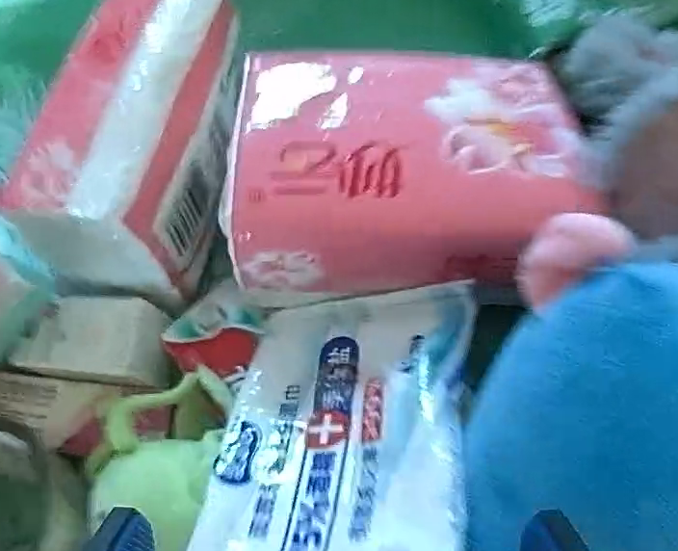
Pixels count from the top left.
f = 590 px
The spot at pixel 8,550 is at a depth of 20.0 cm.
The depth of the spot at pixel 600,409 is 11.8 cm.
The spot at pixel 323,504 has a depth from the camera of 13.5 cm.
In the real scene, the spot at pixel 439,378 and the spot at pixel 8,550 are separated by 19.1 cm, point to point.
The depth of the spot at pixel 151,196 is 17.7 cm.
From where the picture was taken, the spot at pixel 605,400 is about 11.8 cm away.
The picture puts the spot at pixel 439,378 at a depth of 15.4 cm.
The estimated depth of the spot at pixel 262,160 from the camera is 17.1 cm.
